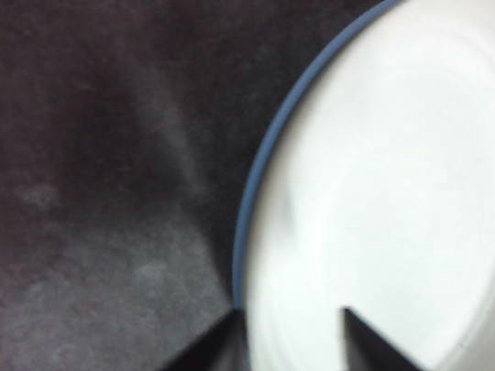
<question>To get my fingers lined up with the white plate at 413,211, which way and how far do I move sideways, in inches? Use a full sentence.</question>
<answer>The TCP must translate sideways to align with the white plate at 413,211, by 2.1 inches to the right.</answer>
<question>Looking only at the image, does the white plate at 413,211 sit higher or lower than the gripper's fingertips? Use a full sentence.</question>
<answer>The white plate at 413,211 is higher in the image.</answer>
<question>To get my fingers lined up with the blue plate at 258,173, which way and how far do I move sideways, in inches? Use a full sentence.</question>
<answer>The TCP must translate sideways to align with the blue plate at 258,173, by 0.5 inches to the left.</answer>
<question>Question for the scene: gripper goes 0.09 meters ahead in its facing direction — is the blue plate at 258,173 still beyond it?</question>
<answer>nope</answer>
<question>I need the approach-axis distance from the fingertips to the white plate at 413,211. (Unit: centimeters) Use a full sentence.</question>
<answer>Ignoring sideways offset, the white plate at 413,211 is ahead of the fingertips along the gripper's pointing direction by 6.8 centimeters.</answer>
